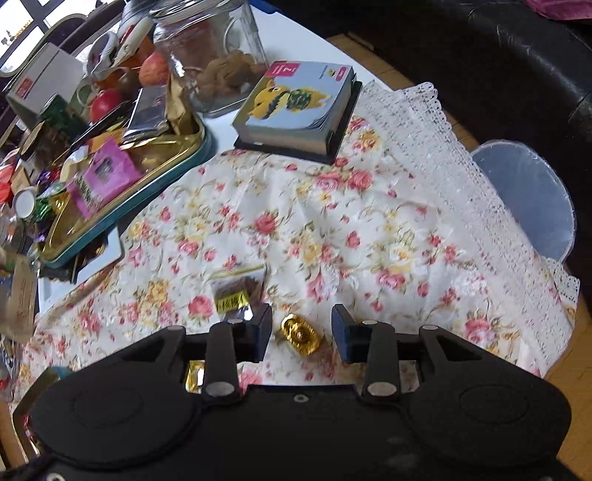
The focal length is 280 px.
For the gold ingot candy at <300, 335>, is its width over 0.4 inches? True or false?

True.

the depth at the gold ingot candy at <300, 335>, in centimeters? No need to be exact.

The depth is 22 centimeters.

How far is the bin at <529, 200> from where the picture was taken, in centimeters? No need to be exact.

It's 32 centimeters away.

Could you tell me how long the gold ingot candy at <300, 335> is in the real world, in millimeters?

It comes to about 39 millimeters.

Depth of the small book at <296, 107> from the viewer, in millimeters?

It's 278 millimeters away.

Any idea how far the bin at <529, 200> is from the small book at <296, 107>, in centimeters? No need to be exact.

Approximately 37 centimeters.

